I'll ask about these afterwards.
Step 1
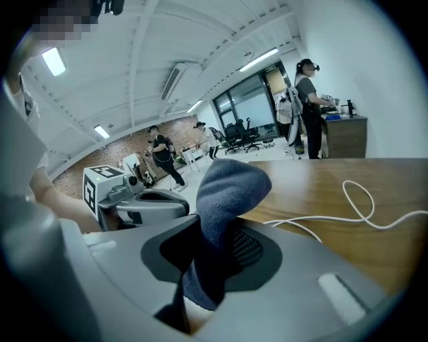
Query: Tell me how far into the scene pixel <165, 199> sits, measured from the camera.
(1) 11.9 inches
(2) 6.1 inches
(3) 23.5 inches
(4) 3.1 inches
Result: 2
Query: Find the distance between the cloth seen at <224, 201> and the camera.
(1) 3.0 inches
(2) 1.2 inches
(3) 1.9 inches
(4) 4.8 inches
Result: 1
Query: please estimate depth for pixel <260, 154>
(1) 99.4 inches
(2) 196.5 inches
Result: 1
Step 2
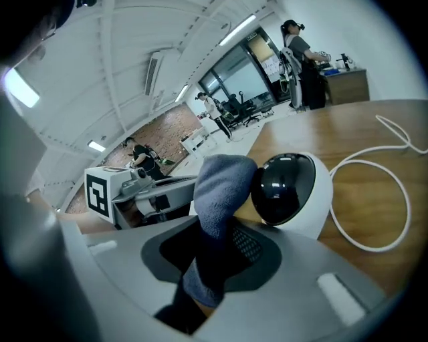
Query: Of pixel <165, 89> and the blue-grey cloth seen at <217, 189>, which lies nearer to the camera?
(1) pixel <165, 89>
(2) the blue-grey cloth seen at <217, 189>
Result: 2
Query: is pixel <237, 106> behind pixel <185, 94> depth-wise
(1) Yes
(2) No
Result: 2
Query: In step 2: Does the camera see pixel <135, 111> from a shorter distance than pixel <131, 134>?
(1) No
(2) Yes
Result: 2
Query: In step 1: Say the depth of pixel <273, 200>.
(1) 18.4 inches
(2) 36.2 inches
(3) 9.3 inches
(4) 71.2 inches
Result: 3
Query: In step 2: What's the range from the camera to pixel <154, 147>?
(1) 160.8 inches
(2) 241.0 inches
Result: 1
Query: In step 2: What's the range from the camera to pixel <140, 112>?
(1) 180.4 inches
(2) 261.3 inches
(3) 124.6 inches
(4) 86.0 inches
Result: 3
